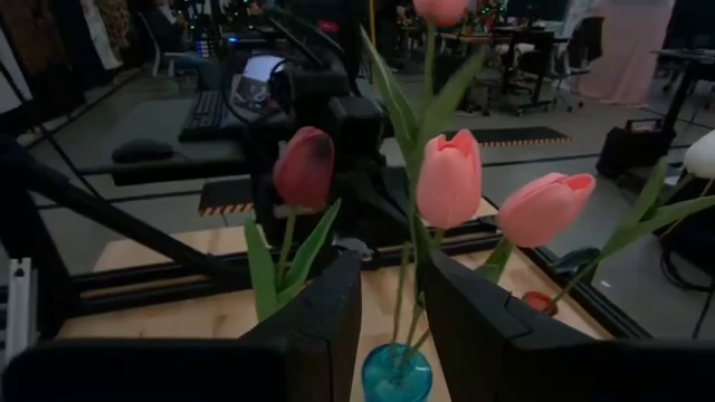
**Question:** Assuming the teal vase at x=396, y=380 and the pink tulip at x=450, y=173 were identical in real size, which would cover more pixels, the teal vase at x=396, y=380 or the pink tulip at x=450, y=173?
**Answer:** the pink tulip

**Question:** If the photo were rotated 90 degrees clockwise, would the white tulip at x=694, y=162 appear below or above the teal vase at x=396, y=380?
**Answer:** below

**Question:** If the white tulip at x=694, y=162 and the teal vase at x=396, y=380 were both pushed rightward across the camera's view, which of the teal vase at x=396, y=380 or the white tulip at x=694, y=162 would be in the lead?
**Answer:** the white tulip

**Question:** If a level laser beam moves upward across the image from its bottom, which of the pink tulip at x=450, y=173 or the teal vase at x=396, y=380 does it cross first?
**Answer:** the teal vase

